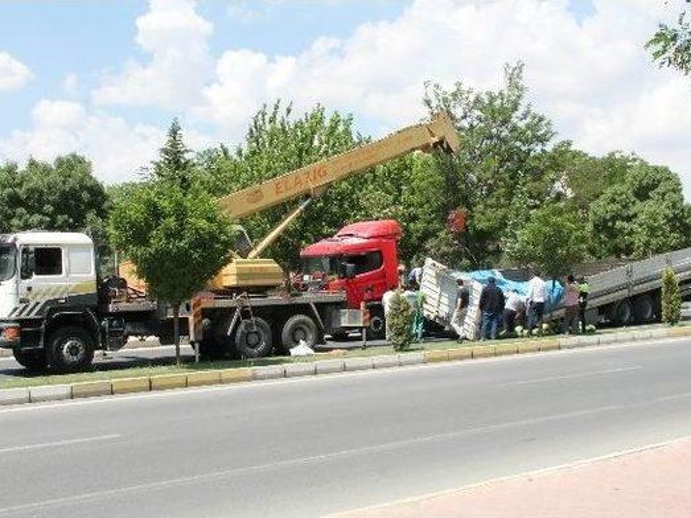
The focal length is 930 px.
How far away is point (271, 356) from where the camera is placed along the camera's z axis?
68.4ft

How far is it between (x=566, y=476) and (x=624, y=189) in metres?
51.7

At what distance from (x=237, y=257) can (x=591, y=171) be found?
47.5 meters

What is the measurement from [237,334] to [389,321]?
3276 millimetres

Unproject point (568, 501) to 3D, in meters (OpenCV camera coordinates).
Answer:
(1.64, 1.78, 6.81)

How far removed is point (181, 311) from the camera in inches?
786

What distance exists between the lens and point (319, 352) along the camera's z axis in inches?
852

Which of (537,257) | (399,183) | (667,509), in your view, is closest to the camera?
(667,509)

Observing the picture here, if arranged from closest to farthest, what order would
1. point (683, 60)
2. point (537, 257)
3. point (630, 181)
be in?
point (683, 60) → point (537, 257) → point (630, 181)

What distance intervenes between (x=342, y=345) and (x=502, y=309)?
4148mm

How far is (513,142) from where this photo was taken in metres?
36.7

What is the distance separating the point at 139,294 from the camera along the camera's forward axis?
789 inches

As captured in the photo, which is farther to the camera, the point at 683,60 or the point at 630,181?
the point at 630,181

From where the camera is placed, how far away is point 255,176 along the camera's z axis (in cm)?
3933

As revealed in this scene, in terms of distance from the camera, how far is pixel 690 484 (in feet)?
23.8

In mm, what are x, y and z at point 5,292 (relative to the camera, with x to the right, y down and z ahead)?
(-6556, 651, 18209)

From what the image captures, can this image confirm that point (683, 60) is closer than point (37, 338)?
Yes

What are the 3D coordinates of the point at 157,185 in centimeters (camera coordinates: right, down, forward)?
(-364, -142, 1823)

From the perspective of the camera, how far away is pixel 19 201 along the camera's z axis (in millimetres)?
48835

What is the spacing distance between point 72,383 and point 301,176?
436 inches

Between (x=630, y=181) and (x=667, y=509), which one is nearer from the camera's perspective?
(x=667, y=509)

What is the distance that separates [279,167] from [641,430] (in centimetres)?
3034

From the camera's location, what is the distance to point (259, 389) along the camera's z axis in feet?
50.4
